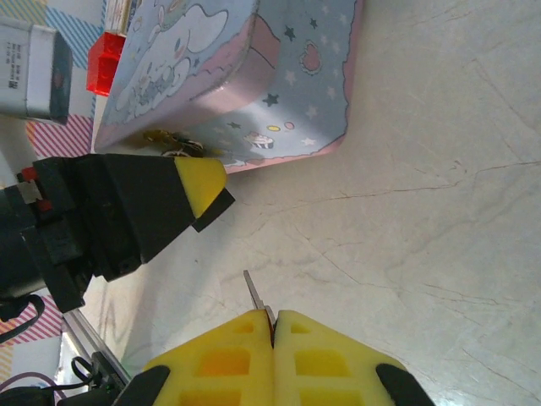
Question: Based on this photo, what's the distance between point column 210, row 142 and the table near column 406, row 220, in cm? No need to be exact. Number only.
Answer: 12

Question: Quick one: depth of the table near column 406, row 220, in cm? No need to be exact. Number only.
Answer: 17

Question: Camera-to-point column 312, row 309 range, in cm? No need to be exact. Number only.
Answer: 21

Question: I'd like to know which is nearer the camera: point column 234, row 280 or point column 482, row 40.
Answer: point column 482, row 40

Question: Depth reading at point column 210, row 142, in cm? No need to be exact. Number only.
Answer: 19

